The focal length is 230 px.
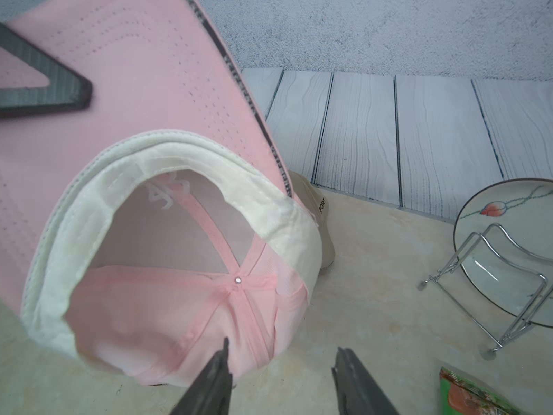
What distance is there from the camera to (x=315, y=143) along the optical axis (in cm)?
57.6

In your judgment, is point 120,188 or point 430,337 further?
point 430,337

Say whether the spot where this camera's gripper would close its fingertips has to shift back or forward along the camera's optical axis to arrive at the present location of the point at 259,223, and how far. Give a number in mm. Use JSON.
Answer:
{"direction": "forward", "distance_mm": 39}

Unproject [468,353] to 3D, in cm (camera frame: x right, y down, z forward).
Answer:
(25.9, 18.2, 29.1)

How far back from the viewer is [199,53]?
0.431ft

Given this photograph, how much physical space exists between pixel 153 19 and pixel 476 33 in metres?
0.474

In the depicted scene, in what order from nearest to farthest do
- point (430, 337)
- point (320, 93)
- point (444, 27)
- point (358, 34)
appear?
point (430, 337) < point (444, 27) < point (358, 34) < point (320, 93)

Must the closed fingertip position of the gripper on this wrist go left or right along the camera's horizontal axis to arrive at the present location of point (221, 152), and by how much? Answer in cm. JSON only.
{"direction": "left", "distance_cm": 3.4}

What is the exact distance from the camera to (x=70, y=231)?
0.128m

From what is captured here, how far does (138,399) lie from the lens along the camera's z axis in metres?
0.306

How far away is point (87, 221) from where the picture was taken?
0.129 metres

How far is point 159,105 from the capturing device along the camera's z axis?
0.143 meters

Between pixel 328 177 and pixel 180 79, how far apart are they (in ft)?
1.585

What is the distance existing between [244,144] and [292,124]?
0.490m

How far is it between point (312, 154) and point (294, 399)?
1.542ft

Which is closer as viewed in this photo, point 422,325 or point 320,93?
point 422,325

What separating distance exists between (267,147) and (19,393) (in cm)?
49.6

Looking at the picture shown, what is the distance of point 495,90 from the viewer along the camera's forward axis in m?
0.373

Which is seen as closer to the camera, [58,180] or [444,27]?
[58,180]

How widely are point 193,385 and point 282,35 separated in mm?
632

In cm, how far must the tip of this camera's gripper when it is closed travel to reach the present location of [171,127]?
13.1

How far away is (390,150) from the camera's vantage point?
490mm

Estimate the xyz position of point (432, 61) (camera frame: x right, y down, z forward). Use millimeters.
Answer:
(279, -241, 417)

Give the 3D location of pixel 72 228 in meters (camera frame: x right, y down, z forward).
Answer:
(-0.109, 0.011, 0.128)

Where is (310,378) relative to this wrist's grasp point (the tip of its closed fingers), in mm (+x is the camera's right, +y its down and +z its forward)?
(42, 156, 204)

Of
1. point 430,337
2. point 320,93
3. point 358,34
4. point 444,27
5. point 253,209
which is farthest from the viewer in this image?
point 320,93

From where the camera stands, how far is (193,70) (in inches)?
5.32
